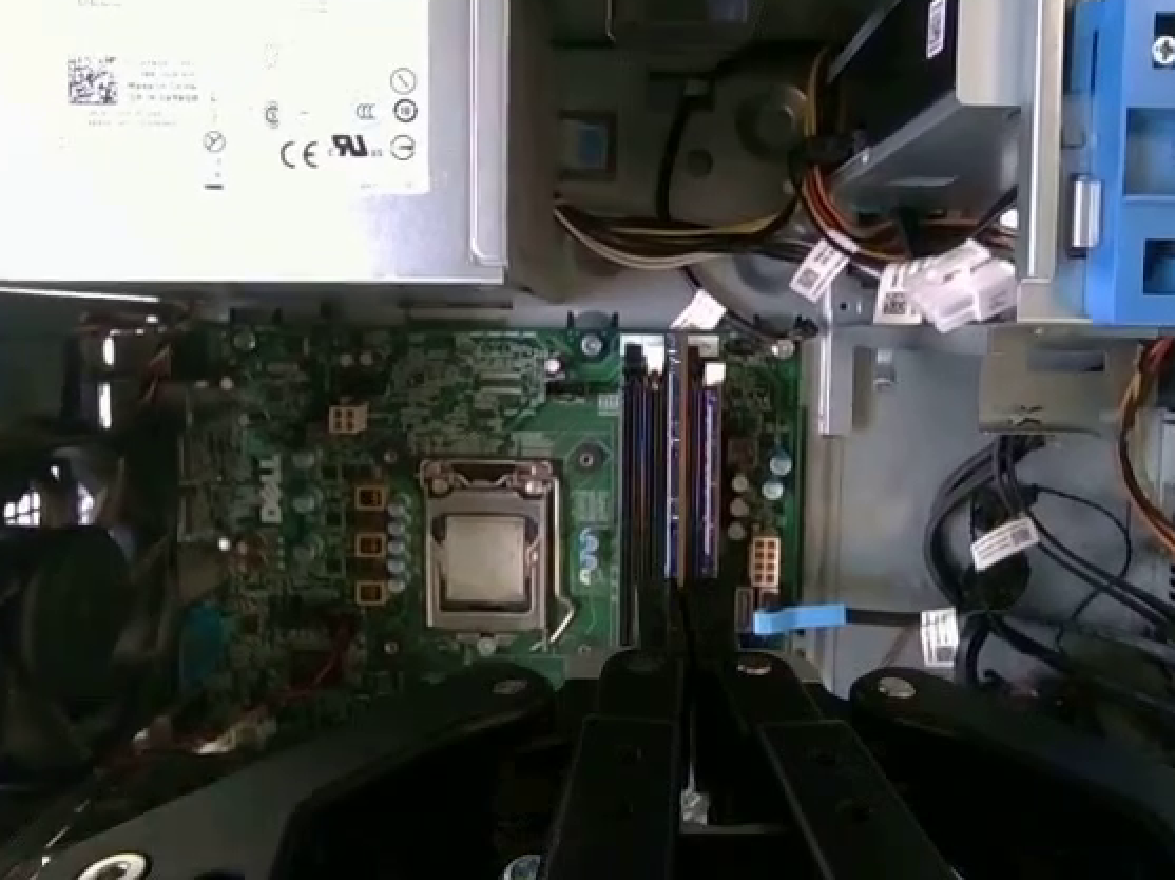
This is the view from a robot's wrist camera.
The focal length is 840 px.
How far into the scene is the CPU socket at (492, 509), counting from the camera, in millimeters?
~316 mm
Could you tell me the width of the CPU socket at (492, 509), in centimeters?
~4.9 cm
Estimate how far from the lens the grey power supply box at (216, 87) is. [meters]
~0.171 m
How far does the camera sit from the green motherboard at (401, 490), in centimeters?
~32.0 cm
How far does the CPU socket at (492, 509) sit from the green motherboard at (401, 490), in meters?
~0.036 m
